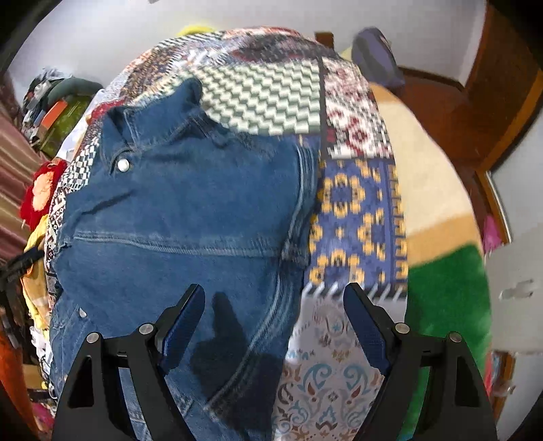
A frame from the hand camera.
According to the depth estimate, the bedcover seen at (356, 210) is 168 millimeters from the camera.
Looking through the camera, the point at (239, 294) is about 147 millimeters away.
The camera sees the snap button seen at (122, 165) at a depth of 224 millimeters.
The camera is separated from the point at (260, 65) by 287 millimeters.
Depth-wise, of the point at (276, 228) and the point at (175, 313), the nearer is the point at (175, 313).
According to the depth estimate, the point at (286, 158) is 197 millimeters from the camera.
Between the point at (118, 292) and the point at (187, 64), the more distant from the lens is the point at (187, 64).
